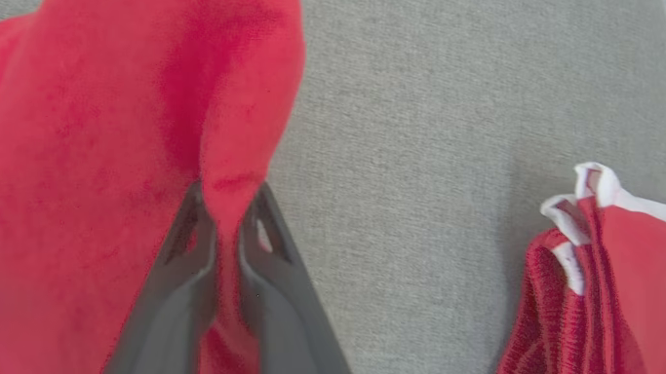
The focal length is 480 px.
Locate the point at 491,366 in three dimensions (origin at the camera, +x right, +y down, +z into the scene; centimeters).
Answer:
(7.9, 9.2, 26.2)

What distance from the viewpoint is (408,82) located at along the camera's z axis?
0.27 metres

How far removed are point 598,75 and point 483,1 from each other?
0.09 m

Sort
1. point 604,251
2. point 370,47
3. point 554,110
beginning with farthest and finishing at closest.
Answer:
1. point 554,110
2. point 370,47
3. point 604,251

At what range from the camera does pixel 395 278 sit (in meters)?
0.25

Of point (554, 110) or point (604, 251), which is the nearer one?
point (604, 251)

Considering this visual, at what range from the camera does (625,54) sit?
354mm

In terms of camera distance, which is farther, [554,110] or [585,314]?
[554,110]

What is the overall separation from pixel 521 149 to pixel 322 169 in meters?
0.12

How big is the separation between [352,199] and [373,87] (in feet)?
0.20

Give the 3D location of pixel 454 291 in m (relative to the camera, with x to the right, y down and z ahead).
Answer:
(0.060, 0.053, 0.259)

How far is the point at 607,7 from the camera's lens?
358 millimetres

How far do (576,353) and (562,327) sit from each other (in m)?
0.01

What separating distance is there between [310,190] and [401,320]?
0.08 m

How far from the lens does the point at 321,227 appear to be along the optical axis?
234 mm

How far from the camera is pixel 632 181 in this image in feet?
1.07

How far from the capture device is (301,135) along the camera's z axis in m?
0.24

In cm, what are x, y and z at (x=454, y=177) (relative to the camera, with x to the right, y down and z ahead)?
(6.3, -0.5, 27.0)

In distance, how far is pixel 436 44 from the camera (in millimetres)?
282

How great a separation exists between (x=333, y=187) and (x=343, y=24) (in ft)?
0.29

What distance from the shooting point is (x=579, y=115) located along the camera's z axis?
1.045ft

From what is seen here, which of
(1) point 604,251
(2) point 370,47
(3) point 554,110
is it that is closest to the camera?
(1) point 604,251

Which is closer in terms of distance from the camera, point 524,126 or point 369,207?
point 369,207
